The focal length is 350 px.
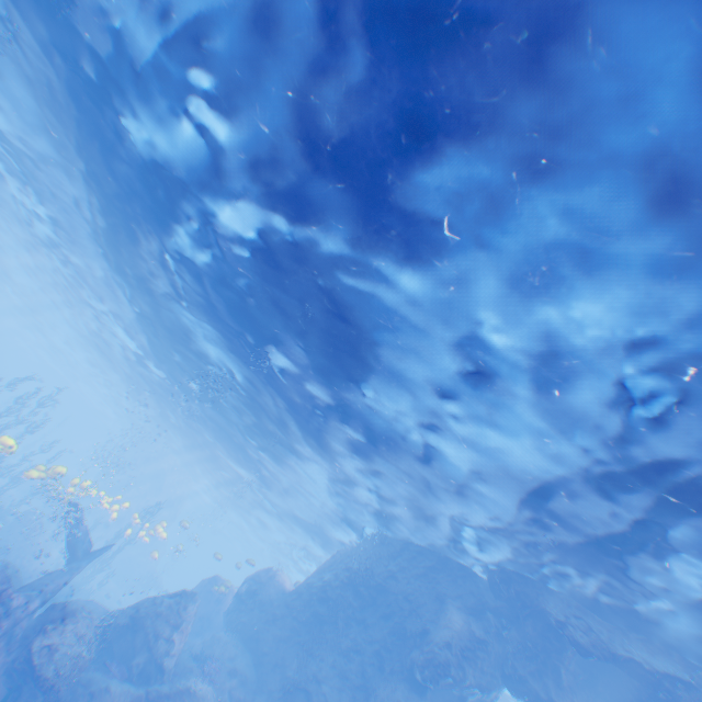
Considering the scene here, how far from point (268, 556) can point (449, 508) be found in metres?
49.9

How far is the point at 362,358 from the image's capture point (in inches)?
448

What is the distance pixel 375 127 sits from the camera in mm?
6844

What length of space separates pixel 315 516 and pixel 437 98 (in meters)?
25.8

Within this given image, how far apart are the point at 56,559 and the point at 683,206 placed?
4203 centimetres

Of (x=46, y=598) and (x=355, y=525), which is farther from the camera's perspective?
(x=355, y=525)

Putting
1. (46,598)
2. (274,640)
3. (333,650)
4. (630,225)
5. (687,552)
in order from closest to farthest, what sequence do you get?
(630,225) < (687,552) < (46,598) < (333,650) < (274,640)

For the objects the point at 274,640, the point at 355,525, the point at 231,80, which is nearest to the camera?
the point at 231,80

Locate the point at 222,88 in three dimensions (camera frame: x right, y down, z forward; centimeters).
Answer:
(-305, -621, 830)

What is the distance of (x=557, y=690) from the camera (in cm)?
1271

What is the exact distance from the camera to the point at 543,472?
9.82m

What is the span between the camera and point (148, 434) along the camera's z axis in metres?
47.2

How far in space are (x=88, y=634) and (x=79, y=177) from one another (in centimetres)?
1766

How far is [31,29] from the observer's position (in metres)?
11.0

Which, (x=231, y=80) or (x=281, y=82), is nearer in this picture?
(x=281, y=82)

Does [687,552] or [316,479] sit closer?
[687,552]

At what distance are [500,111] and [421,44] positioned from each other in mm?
1678

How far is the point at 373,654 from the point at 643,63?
20.6 metres

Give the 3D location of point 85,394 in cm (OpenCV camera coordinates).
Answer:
(-4817, 785, 6356)

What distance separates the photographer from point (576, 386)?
7.70 m

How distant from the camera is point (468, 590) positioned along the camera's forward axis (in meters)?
15.6

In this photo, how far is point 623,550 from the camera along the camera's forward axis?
9.86 m

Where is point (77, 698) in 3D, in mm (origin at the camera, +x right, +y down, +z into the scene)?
(-9320, 11822, 11953)
